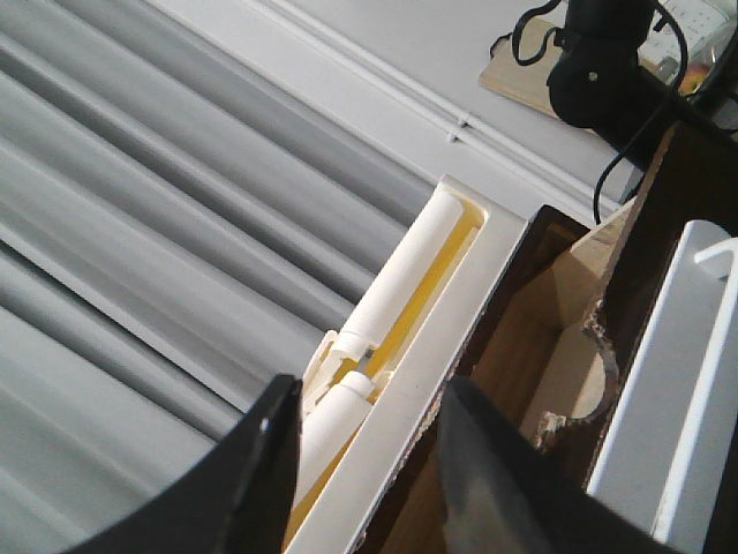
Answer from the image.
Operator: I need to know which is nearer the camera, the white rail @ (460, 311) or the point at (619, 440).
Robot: point at (619, 440)
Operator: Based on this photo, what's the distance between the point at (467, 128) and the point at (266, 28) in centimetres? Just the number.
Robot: 45.4
